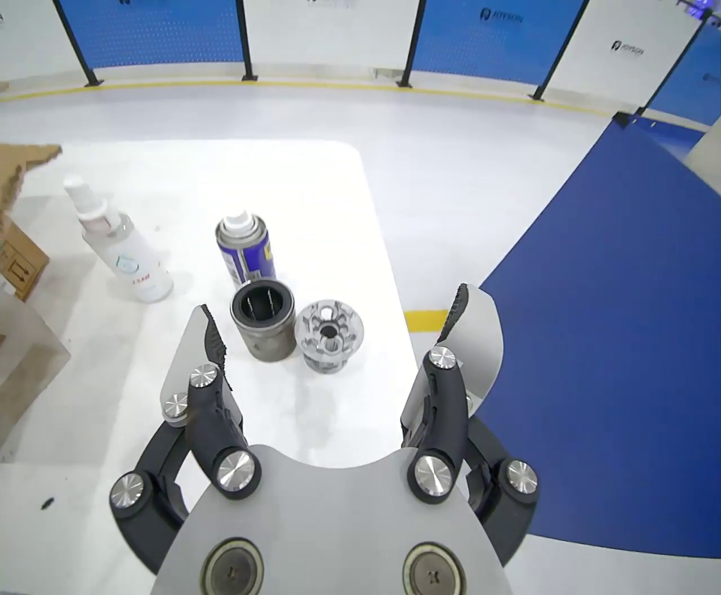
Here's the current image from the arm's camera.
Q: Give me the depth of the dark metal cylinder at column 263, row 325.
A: Somewhere near 0.209 m.
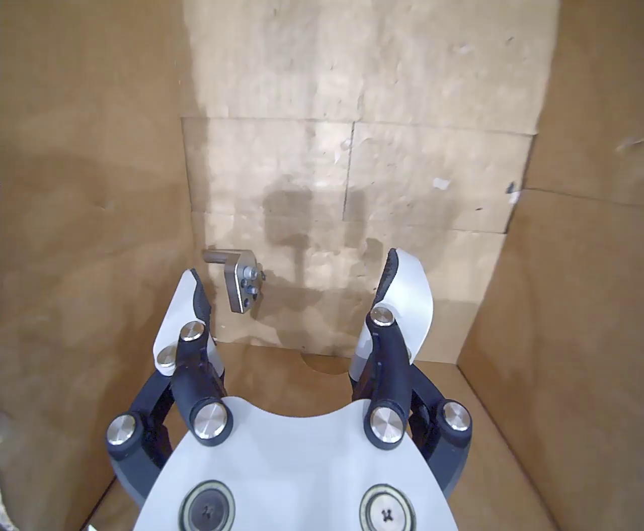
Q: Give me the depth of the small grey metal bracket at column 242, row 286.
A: Somewhere near 0.166 m.
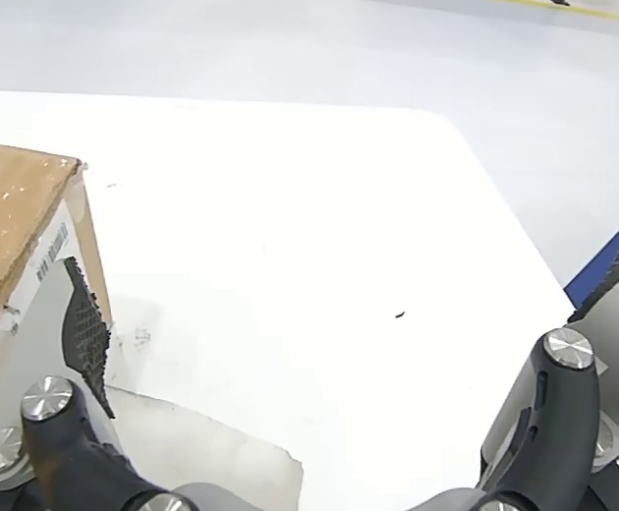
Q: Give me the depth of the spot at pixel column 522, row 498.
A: Somewhere near 0.064 m.
